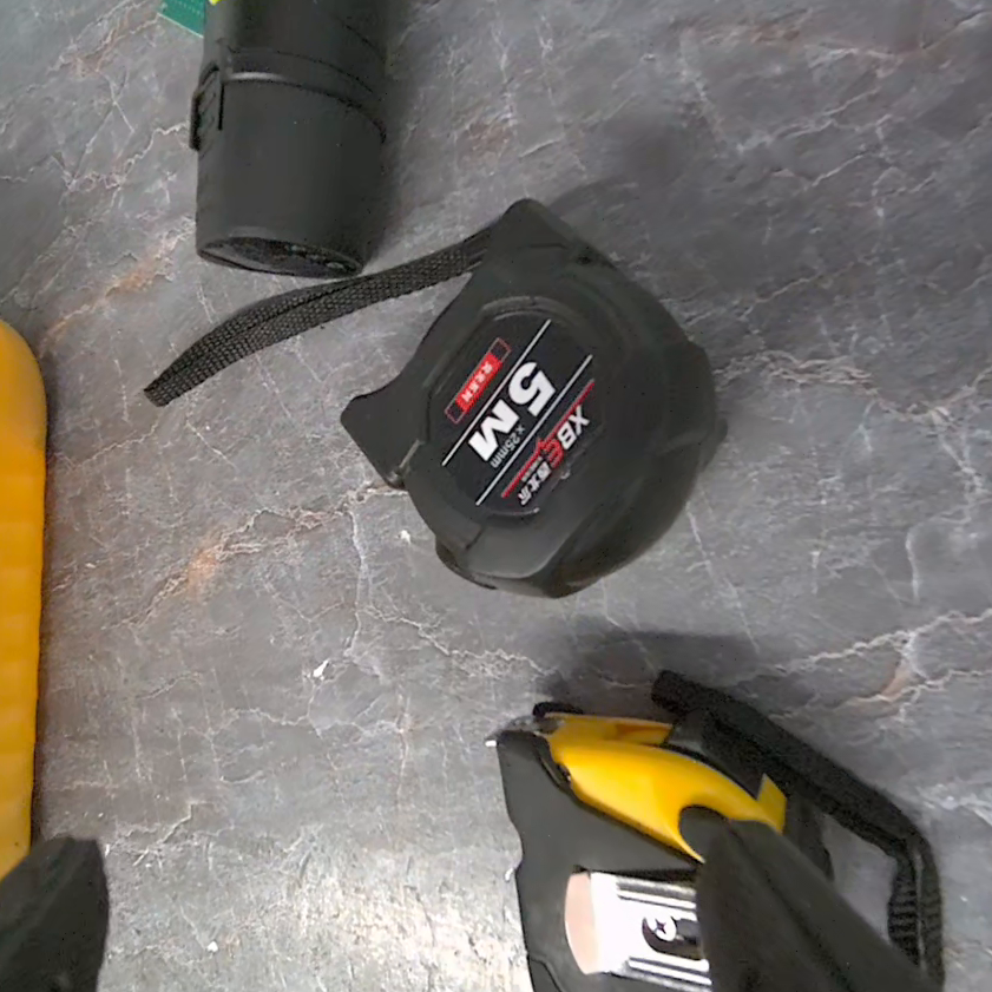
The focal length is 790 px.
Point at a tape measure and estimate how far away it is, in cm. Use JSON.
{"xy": [547, 426], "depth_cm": 16.3}
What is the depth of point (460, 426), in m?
0.174
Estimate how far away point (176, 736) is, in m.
0.266
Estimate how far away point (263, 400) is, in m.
0.255
